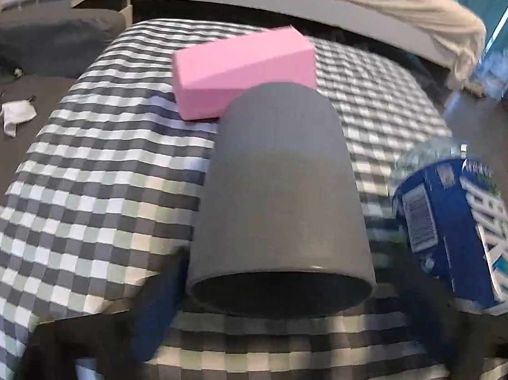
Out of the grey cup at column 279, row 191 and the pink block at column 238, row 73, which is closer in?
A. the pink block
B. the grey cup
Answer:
B. the grey cup
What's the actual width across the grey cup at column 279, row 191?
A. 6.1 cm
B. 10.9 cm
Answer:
A. 6.1 cm
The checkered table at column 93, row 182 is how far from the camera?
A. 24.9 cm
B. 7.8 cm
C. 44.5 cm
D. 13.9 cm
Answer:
D. 13.9 cm
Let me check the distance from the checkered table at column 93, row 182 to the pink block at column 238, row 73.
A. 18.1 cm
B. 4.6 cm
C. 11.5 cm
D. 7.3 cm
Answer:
C. 11.5 cm
